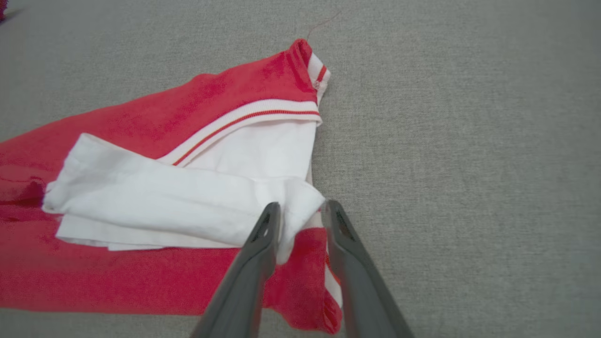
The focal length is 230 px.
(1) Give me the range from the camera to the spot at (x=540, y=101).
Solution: approx. 151 mm
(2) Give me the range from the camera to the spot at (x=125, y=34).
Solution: approx. 229 mm
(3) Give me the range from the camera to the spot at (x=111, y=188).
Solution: approx. 116 mm
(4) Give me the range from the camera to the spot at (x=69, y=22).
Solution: approx. 266 mm
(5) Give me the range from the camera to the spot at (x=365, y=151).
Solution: approx. 149 mm
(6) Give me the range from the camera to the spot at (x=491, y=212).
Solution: approx. 129 mm
